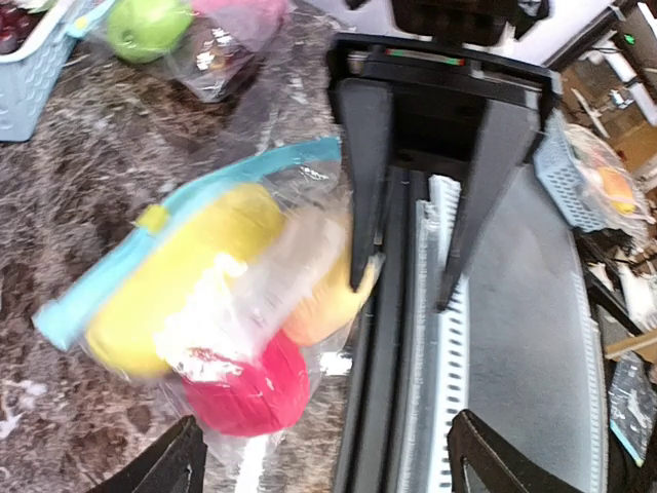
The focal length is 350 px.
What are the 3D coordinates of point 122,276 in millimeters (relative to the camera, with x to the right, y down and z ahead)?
(-83, 12, 132)

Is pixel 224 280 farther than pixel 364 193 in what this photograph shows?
Yes

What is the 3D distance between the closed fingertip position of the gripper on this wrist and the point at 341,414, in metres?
0.15

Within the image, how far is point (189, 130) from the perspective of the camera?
266 millimetres

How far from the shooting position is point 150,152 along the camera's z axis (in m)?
0.24

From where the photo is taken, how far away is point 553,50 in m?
0.50

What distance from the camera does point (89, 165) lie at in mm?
210

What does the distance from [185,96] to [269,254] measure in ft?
0.69

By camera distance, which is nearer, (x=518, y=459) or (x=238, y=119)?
(x=518, y=459)

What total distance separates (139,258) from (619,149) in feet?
17.97

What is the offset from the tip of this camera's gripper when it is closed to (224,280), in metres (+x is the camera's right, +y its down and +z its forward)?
(-0.043, -0.040, 0.052)

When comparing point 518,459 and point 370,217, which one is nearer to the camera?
point 518,459

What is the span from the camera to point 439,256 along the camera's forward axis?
34.5cm

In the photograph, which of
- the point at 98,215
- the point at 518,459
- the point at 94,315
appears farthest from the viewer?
the point at 98,215

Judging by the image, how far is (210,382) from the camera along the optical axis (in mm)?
137

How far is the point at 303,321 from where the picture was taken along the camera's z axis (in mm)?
151

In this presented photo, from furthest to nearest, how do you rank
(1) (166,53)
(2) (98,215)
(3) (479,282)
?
(3) (479,282) → (1) (166,53) → (2) (98,215)

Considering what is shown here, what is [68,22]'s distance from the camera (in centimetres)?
18.0

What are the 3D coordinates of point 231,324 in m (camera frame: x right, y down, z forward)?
(-0.037, 0.032, 0.142)

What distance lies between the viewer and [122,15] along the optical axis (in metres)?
0.21

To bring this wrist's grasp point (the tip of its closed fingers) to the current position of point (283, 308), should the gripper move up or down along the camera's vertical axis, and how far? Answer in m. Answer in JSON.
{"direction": "up", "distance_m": 0.028}

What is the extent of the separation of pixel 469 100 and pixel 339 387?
0.20m

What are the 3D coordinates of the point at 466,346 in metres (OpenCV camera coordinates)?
(0.141, 0.094, 0.310)

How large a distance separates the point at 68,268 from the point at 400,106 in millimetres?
206

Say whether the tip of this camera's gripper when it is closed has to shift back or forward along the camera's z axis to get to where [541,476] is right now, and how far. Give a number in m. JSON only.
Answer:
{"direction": "back", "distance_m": 0.040}

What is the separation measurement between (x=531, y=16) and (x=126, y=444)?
1.185 feet

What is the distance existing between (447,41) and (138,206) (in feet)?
0.69
